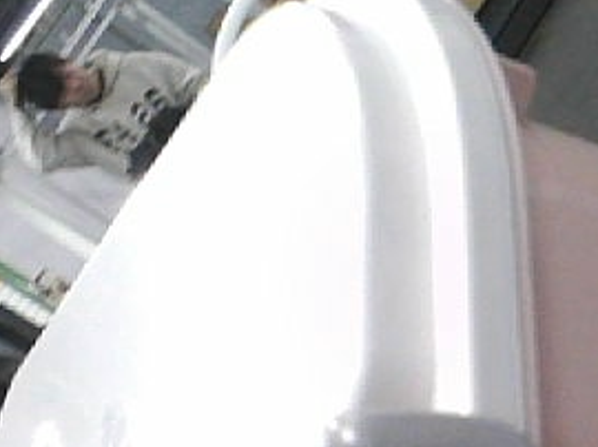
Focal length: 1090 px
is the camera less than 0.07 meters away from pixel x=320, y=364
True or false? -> false
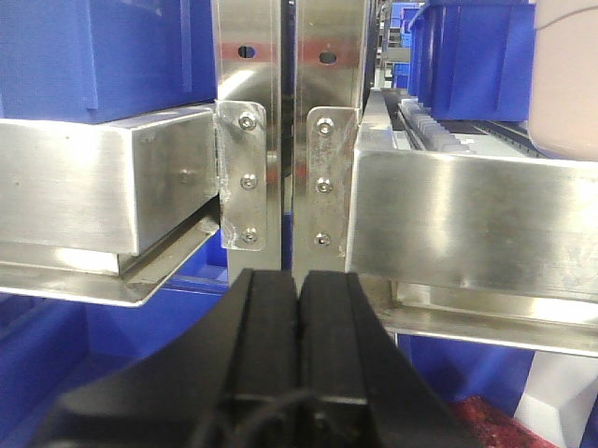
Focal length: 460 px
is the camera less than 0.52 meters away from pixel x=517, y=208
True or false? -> true
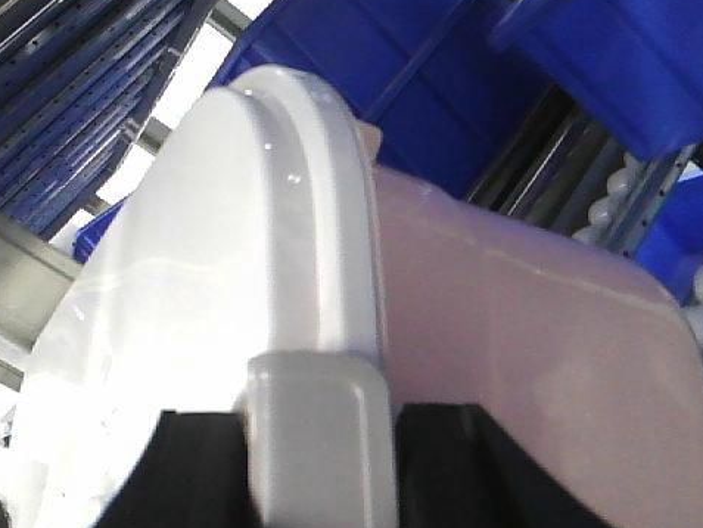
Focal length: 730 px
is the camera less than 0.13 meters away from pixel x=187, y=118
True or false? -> false
